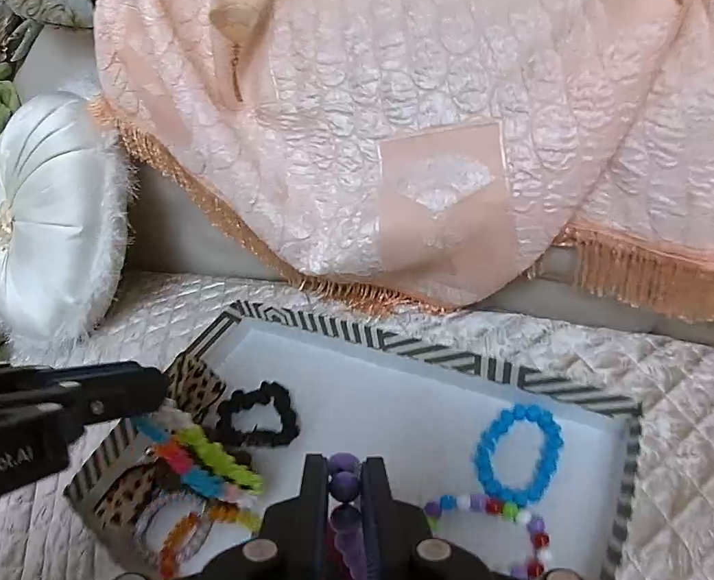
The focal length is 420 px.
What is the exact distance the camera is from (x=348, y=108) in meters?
0.322

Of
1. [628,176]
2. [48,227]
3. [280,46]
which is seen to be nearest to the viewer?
[628,176]

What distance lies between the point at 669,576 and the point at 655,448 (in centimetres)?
8.6

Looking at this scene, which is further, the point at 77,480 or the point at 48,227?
the point at 48,227

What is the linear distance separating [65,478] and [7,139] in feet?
1.536

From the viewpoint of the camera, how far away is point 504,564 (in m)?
0.175

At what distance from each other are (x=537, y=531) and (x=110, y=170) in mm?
525

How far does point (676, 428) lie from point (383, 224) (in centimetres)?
25.4

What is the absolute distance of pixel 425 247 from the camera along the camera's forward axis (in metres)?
0.296

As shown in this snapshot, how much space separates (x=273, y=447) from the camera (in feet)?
0.882

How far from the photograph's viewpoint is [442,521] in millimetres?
204

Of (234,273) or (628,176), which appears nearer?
(628,176)

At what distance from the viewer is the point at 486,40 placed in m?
0.249

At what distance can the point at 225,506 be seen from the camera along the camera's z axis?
22.8 cm

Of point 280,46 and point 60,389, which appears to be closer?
point 60,389

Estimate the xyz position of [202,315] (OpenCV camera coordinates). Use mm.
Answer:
(-173, 25, 451)

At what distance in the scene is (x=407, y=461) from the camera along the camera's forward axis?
24.2cm

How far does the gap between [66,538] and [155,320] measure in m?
0.277

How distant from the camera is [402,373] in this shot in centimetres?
29.9

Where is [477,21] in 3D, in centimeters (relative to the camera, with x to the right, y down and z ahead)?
(8.7, -19.8, 25.1)

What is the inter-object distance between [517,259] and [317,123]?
19.7 centimetres

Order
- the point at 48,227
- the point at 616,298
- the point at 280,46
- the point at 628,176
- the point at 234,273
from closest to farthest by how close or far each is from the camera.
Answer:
the point at 628,176 → the point at 616,298 → the point at 280,46 → the point at 48,227 → the point at 234,273

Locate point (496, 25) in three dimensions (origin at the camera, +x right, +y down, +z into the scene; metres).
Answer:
(0.098, -0.191, 0.243)
